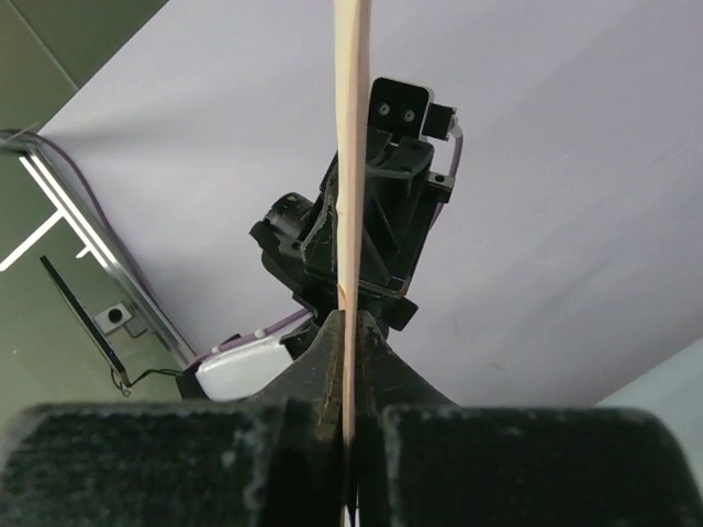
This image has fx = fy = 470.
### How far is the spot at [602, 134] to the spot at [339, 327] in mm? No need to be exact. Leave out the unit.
742

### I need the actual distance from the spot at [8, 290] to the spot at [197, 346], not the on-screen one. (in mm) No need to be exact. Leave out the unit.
586

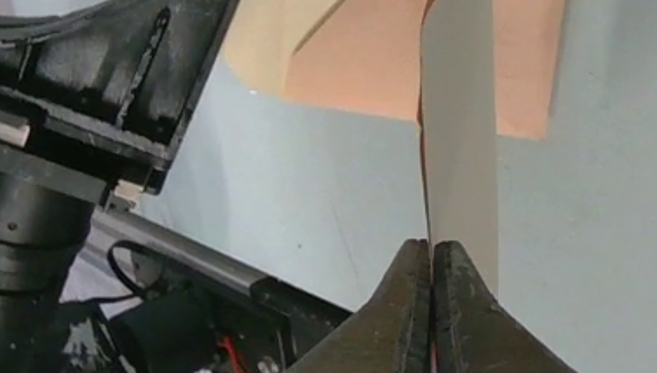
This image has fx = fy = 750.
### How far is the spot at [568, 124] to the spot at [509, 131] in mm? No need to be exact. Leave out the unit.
30

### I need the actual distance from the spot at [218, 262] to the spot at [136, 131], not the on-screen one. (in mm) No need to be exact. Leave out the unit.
247

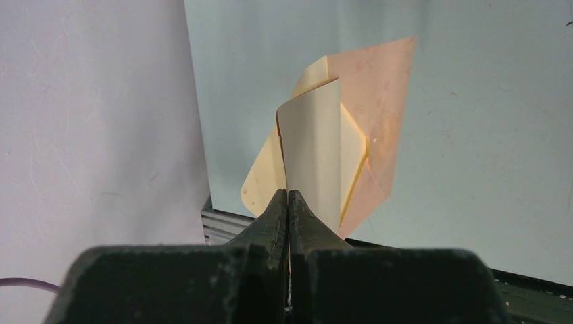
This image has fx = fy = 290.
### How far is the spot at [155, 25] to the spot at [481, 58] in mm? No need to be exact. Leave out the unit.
650

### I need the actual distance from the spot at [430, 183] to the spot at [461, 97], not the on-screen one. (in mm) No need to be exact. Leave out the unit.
126

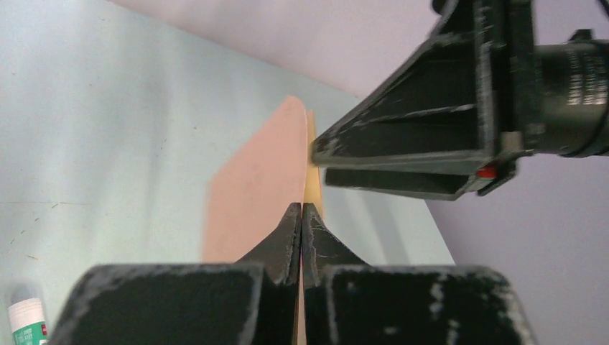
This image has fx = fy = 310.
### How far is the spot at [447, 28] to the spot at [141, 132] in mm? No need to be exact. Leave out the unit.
402

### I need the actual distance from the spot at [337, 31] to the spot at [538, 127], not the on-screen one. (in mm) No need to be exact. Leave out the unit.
660

